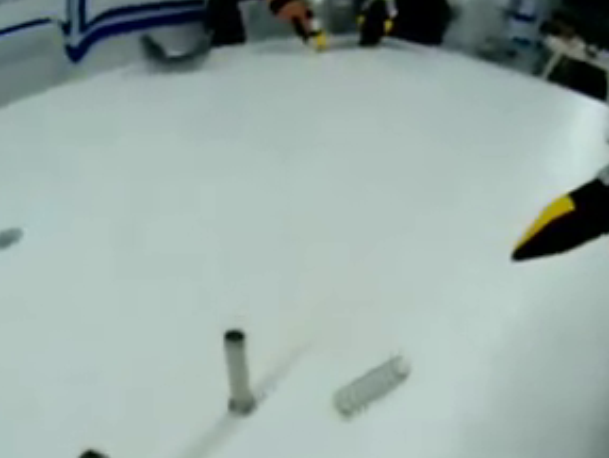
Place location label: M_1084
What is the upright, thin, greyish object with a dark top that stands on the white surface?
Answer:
A small metal tube or pin
From the camera's point of view, is pixel (5, 378) more than 5 in away?
Answer:
Yes
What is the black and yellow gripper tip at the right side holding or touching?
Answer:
Nothing that can be seen
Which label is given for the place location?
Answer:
M_1084
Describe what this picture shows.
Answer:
A white tabletop holds an upright metal pin and a coiled spring lying on its side, with a black and yellow gripper tip at the right and blurry objects along the far edge.
Is pixel (537, 88) or the spring near (371, 388) the nearer one?
Answer:
The spring near (371, 388)
